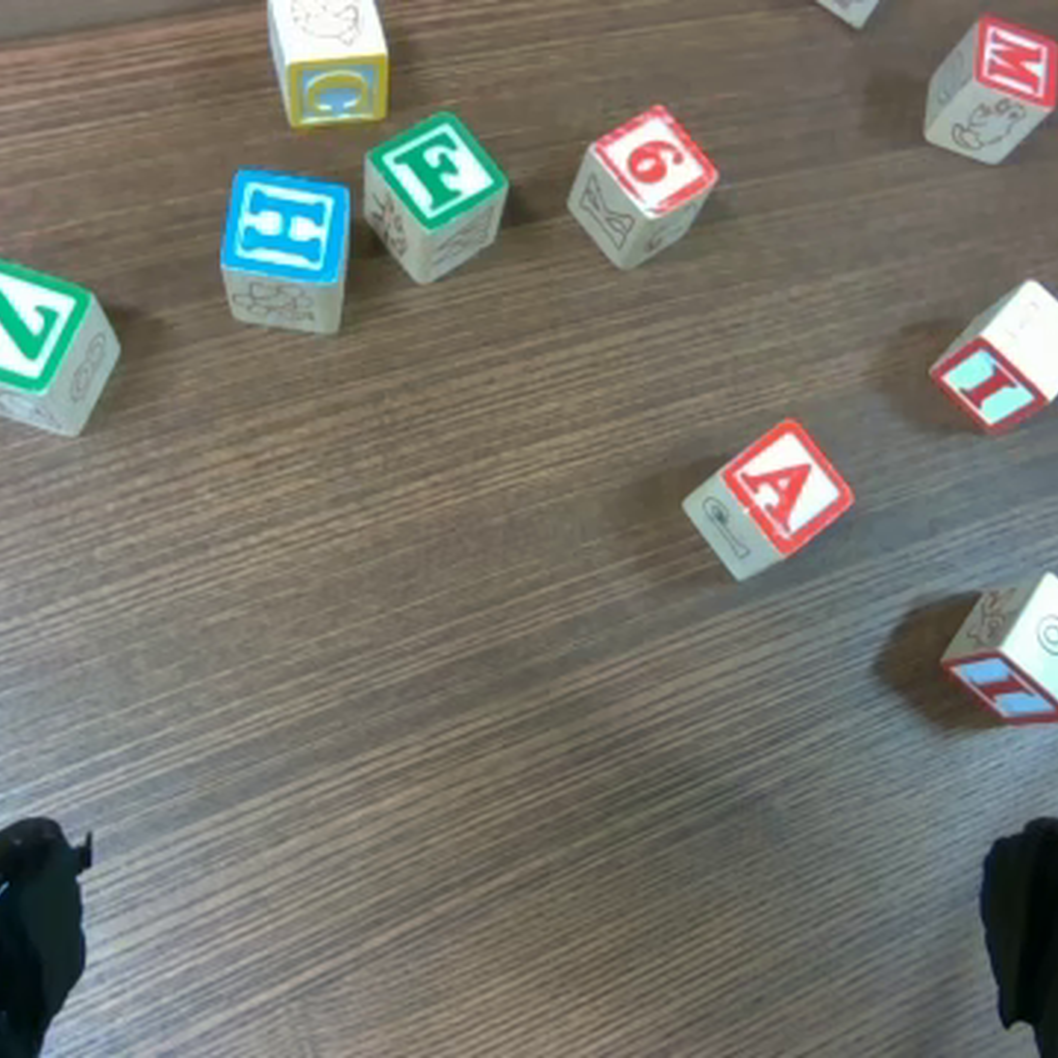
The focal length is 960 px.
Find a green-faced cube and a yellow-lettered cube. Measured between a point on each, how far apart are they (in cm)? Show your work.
Green-faced cube: at (436, 177), depth: about 26.5 cm
Yellow-lettered cube: at (324, 89), depth: about 28.1 cm
Difference in the image plane: about 4.8 cm
Depth difference = 28.1 - 26.5 = 1.6 cm
Straight-line distance = sqrt(difference in the image plane^2 + depth difference^2) = sqrt(4.8^2 + 1.6^2) = 5.1 cm
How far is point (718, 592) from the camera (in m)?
0.280
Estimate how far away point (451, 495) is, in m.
0.273
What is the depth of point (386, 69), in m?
0.279
